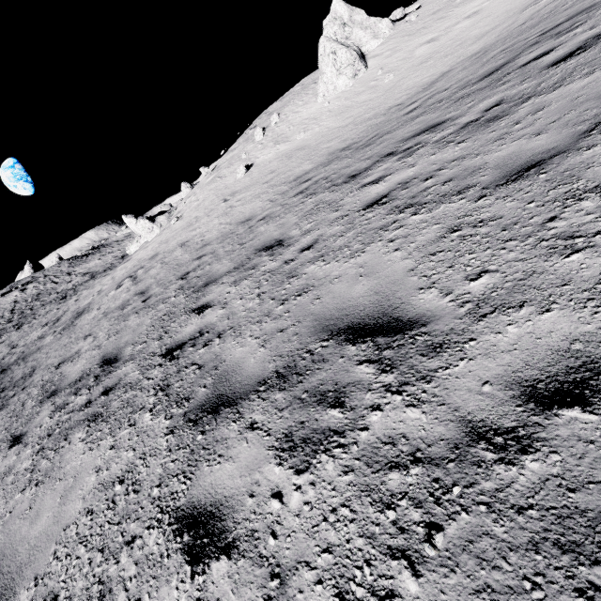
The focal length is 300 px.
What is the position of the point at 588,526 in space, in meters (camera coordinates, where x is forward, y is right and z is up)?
(1.12, 1.07, -0.84)

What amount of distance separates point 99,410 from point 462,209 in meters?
5.70

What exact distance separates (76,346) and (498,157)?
10.9 meters

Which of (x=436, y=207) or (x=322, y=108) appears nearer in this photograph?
(x=436, y=207)

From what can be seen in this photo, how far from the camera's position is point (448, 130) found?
224 inches

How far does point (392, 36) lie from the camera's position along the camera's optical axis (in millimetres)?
15977

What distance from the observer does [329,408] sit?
2.24 meters

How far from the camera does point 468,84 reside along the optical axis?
7.40 m

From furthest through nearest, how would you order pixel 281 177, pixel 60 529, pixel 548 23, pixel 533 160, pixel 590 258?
pixel 281 177, pixel 548 23, pixel 533 160, pixel 60 529, pixel 590 258

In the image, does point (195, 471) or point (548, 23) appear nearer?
point (195, 471)

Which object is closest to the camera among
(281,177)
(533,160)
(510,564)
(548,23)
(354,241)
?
(510,564)

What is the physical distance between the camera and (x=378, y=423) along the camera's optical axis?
192cm

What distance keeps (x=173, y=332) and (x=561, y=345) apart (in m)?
5.39

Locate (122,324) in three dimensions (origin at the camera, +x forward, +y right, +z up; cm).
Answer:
(789, -468, -63)

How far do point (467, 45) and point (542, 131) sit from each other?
1083cm

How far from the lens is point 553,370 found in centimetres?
159

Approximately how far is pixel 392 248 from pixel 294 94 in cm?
2026

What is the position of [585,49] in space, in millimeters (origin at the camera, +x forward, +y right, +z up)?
(4934, 4679, 4124)

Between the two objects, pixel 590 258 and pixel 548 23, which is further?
pixel 548 23

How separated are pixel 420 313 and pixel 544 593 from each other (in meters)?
1.69

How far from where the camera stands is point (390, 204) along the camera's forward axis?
4.62 m

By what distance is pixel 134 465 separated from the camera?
9.85 ft

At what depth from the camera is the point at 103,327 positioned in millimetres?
8883
